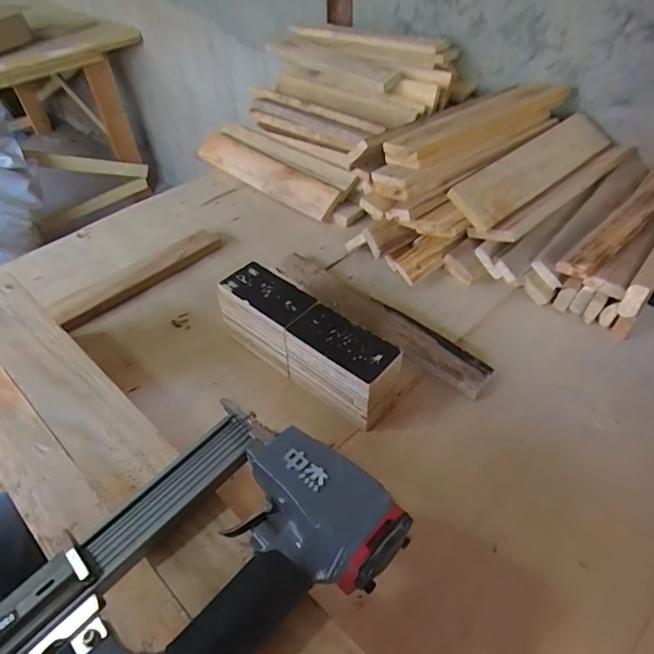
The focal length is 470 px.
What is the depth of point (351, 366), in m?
0.50
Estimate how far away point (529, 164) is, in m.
0.73
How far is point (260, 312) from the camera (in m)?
0.55
